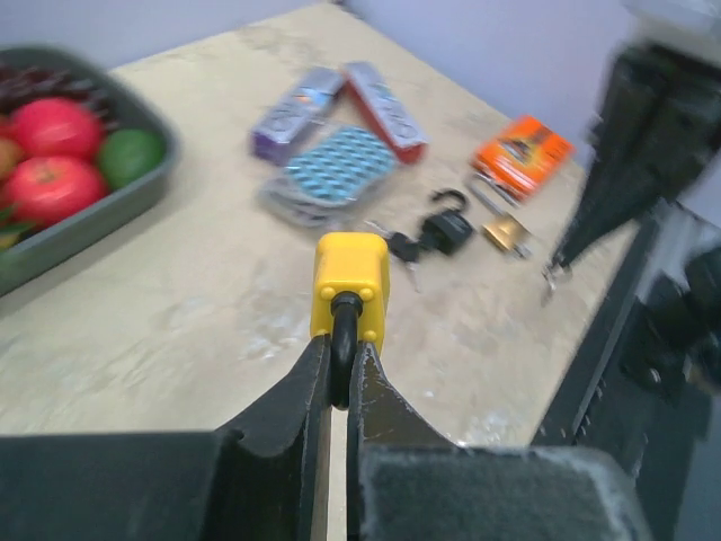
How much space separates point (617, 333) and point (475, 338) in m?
0.204

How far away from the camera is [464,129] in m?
0.718

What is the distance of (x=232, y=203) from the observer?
1.688 feet

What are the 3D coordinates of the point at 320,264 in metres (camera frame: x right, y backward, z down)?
(-0.017, -0.155, -0.003)

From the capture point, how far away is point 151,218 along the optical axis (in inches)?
18.73

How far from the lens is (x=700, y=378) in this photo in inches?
20.97

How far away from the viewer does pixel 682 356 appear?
1.766 feet

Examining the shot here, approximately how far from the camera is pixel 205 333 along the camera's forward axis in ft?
1.378

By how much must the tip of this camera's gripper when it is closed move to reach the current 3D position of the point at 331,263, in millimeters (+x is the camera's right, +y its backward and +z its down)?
(-4, -5, -28)

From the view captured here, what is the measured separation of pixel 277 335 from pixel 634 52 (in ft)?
1.175

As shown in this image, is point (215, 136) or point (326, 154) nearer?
point (326, 154)

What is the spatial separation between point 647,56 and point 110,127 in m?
0.524

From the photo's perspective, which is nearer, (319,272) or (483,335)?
(319,272)

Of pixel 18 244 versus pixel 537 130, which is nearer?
pixel 18 244

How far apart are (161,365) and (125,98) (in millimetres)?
313

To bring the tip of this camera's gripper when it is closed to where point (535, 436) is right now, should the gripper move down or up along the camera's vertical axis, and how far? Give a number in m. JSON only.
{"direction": "down", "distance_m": 0.142}

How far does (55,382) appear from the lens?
0.364m

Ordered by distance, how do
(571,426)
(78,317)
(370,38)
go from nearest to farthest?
(78,317) → (571,426) → (370,38)

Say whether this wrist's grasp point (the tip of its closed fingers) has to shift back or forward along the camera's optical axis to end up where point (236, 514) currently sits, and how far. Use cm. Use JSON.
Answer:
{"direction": "back", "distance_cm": 10.3}

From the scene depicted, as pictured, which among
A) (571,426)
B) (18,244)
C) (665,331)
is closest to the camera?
(18,244)

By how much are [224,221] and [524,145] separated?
0.476m

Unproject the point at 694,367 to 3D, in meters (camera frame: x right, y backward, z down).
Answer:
(0.405, -0.538, 0.116)

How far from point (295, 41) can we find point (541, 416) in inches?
26.86

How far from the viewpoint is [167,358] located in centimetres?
39.7

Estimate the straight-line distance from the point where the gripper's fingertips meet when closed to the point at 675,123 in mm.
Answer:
214

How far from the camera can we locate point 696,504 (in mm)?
440

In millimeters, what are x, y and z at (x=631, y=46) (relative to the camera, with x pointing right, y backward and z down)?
(145, -238, -124)
